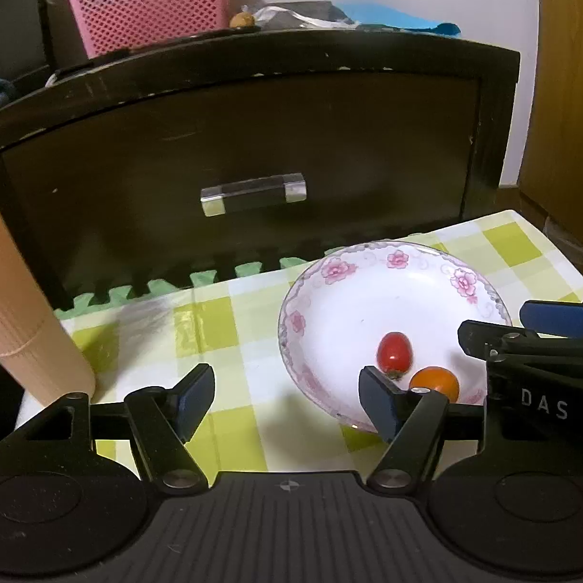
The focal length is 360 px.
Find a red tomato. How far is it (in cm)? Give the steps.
Location: (394, 350)
Edges: (376, 355), (412, 355)
Size in the image = 412 - 376 = 36 px
Actual size ≈ 2.6 cm
Distance = focal length * actual size / size in the image = 360 * 2.6 / 36 = 26.0 cm
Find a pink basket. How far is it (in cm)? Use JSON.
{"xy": [120, 6], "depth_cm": 32.8}
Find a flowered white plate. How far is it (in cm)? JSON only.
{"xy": [365, 291], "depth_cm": 31.1}
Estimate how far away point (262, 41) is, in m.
0.223
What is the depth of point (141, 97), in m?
0.234
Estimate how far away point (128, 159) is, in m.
0.267
